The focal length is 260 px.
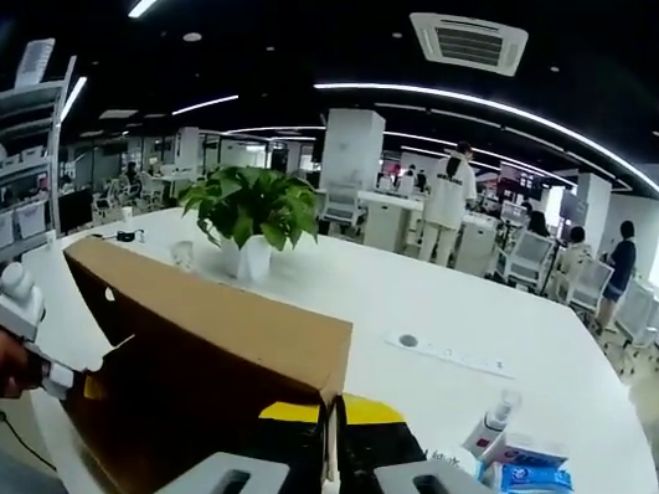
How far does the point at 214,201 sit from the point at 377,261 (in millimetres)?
614

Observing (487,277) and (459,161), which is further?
(487,277)

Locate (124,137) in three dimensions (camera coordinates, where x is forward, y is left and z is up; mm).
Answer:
(4452, 4850, 2789)

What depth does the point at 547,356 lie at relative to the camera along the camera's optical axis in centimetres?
44.0

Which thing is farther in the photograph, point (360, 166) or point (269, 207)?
point (360, 166)

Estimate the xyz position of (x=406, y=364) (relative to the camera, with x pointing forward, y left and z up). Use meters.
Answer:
(0.426, -0.140, -0.210)

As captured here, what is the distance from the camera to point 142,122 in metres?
4.652

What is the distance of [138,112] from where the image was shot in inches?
163.48

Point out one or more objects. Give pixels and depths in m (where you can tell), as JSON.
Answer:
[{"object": "potted plant", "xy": [246, 207], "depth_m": 0.593}, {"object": "brown cardboard shoe box lid", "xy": [219, 325]}]

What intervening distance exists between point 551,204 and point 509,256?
3187 mm

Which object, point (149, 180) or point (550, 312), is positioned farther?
point (149, 180)

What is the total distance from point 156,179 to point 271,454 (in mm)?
5646

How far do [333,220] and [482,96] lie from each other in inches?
118.32

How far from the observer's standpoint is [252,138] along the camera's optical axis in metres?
5.611

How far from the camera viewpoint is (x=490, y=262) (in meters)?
2.749

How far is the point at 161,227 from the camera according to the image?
1102mm

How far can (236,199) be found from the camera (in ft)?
1.932

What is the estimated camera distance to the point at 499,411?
20.3 centimetres
